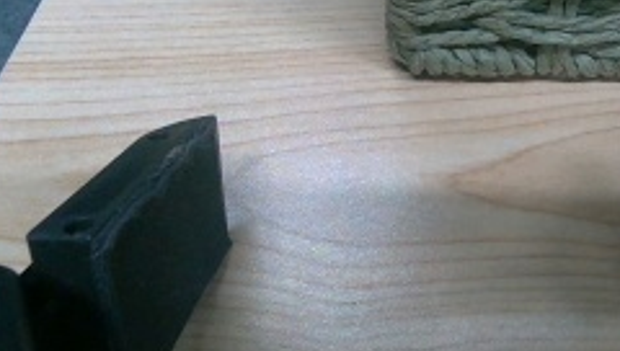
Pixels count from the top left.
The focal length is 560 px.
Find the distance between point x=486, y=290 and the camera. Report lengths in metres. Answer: 0.095 m.
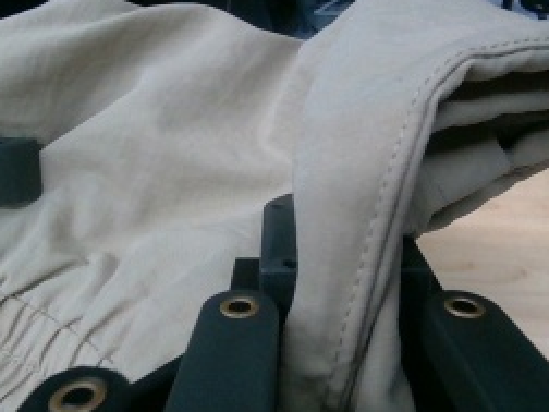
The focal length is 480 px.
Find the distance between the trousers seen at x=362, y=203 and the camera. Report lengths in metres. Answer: 0.070 m.
